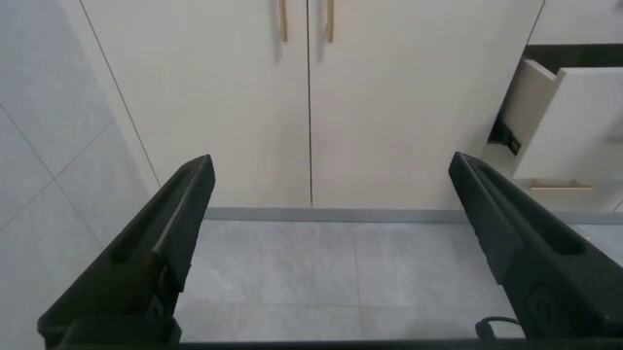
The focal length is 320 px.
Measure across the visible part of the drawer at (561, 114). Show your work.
True span ≈ 23.0 cm
Opposite edges: (561, 52), (561, 179)
Span in pixels = 179 − 52 = 127 px
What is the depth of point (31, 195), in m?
0.46
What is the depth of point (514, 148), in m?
0.58
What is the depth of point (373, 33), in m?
0.52
